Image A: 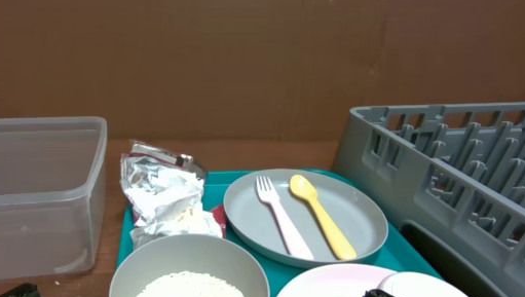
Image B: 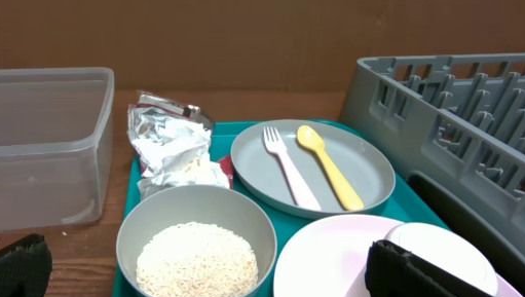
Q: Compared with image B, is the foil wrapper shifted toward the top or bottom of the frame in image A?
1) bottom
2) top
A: 1) bottom
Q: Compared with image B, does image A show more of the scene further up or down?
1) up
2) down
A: 1) up
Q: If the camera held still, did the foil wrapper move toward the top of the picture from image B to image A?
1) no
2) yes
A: 1) no
